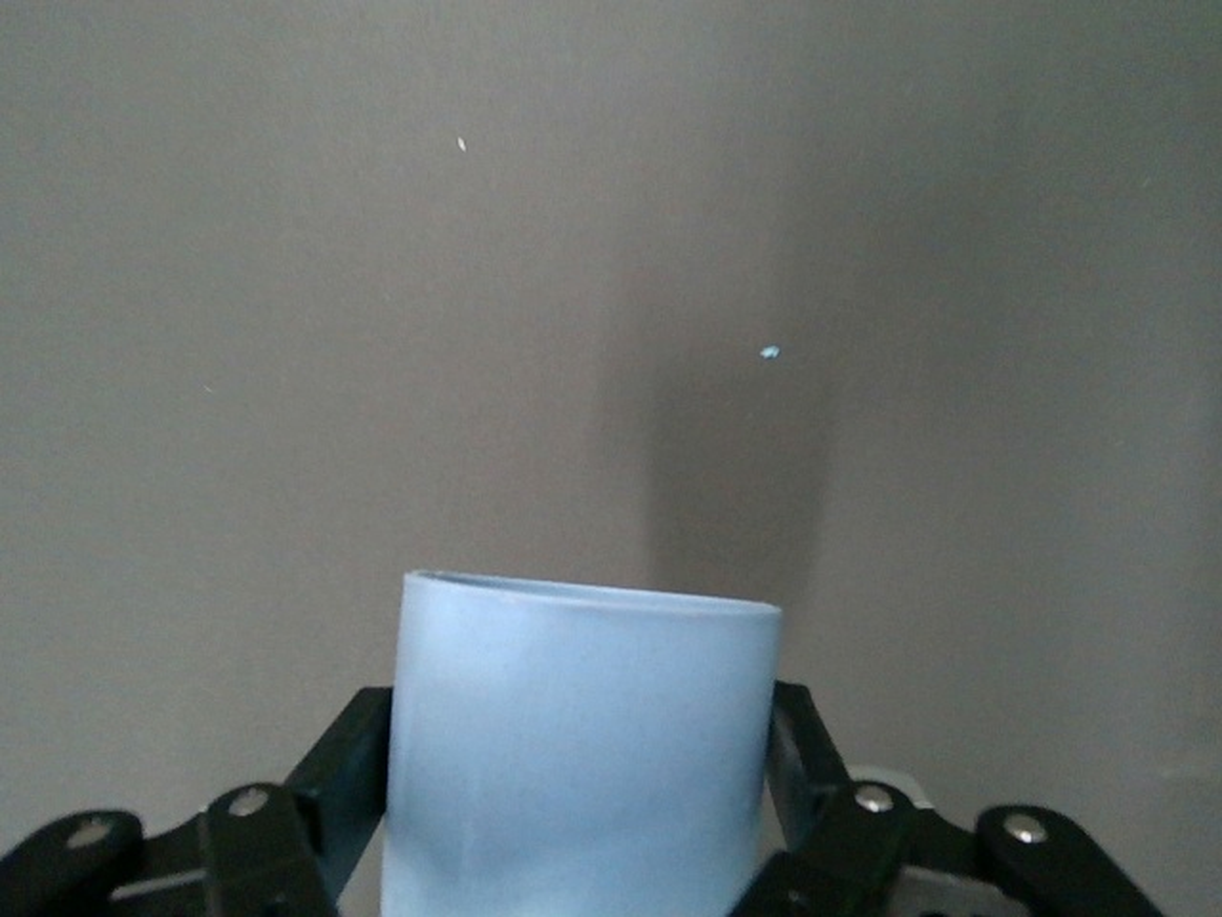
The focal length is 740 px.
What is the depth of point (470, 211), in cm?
31.5
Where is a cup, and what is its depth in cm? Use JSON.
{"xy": [579, 726], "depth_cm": 11.3}
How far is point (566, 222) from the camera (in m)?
0.32
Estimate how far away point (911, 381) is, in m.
0.32
